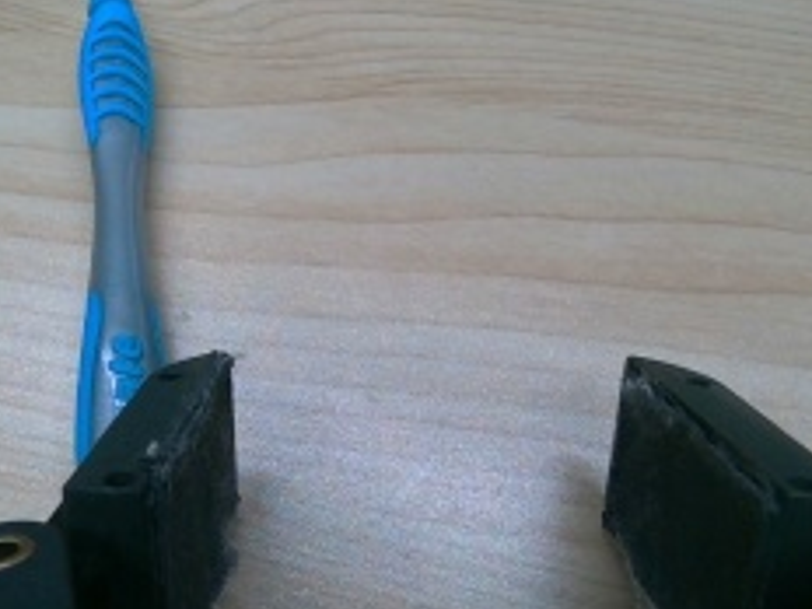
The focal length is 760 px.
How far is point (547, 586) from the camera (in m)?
0.103
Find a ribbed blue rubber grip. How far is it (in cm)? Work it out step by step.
Pixel: (113, 78)
Endpoints: (80, 66), (147, 60)
Size in the image = sqrt((147 - 80)^2 + (66 - 60)^2) = 67 px
Real size: about 1.2 cm
Distance = focal length * real size / size in the image = 760 * 1.2 / 67 = 13.6 cm
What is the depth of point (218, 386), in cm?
8.8
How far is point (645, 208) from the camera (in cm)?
13.7
